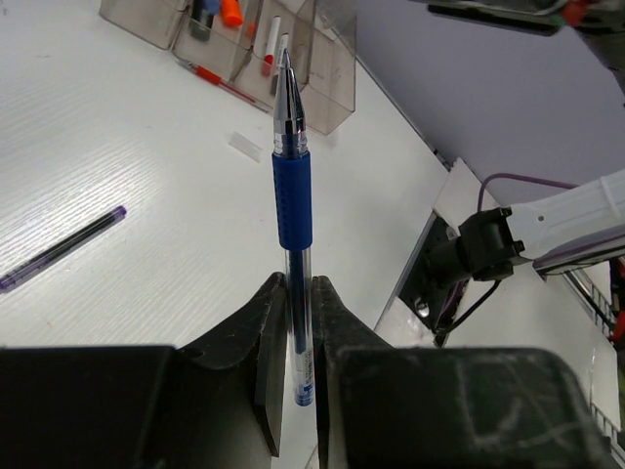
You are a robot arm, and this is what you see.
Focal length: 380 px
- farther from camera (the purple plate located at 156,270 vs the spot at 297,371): not in view
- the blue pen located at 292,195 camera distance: 0.106 meters
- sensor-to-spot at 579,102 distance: 0.617 meters
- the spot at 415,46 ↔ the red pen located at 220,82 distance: 0.397 meters
